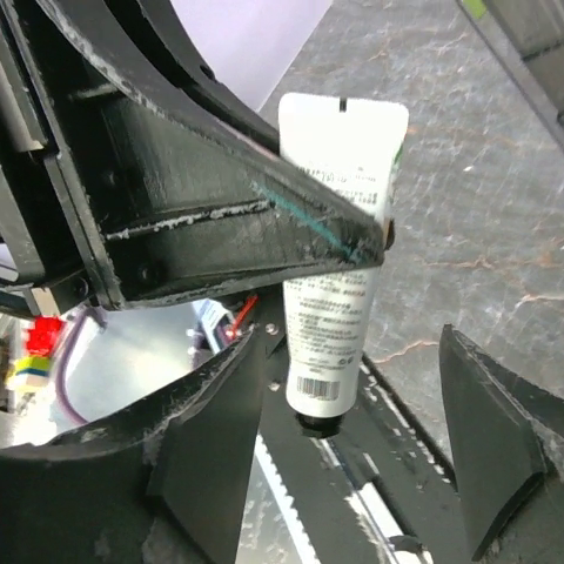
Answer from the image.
Measured at the fingertips, my distance to the white hand-cream tube is 60 millimetres.
